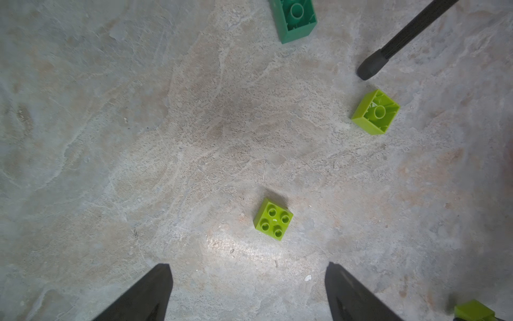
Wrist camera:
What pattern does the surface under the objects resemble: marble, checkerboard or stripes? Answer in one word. Marble
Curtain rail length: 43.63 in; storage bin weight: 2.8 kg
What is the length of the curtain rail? The curtain rail is 43.63 inches long.
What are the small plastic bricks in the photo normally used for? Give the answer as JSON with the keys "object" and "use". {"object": "toy brick", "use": "building things by snapping bricks together"}
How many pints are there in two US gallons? 16 pints
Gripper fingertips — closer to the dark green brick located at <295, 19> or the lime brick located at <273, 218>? The lime brick
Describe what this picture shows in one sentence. A view from above shows a few green toy bricks scattered on a grey, stone-patterned surface, with two dark gripper fingers at the bottom edge and a thin black rod at the top right.
